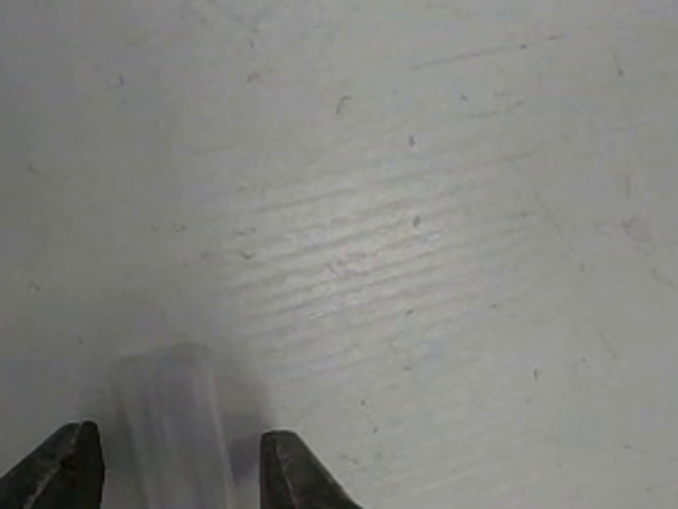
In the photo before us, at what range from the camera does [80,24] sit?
0.427ft

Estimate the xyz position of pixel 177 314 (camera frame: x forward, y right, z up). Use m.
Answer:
(0.145, -0.026, -0.010)

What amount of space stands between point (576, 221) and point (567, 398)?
32 mm

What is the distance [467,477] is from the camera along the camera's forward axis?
16.7cm

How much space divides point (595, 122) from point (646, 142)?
0.033 feet

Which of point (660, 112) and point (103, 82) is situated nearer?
point (103, 82)

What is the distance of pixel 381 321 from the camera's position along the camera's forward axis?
15.5 cm

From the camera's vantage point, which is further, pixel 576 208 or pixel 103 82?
pixel 576 208

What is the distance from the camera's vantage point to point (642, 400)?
0.568ft

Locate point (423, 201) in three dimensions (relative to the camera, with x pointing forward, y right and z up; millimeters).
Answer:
(151, 13, 8)

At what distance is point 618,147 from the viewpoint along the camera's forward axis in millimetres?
158

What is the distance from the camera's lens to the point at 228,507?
0.156 meters

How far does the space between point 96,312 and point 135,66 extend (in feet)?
0.125

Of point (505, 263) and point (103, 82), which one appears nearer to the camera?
point (103, 82)

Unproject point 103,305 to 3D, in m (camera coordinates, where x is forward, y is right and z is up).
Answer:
(0.141, -0.037, -0.008)

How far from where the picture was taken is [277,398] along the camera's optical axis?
153 millimetres

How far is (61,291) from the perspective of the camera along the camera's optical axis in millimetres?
139

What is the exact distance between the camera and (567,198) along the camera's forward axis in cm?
15.8

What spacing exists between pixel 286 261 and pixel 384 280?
0.056 feet

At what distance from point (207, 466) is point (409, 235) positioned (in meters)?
0.051

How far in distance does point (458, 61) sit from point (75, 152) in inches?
2.37
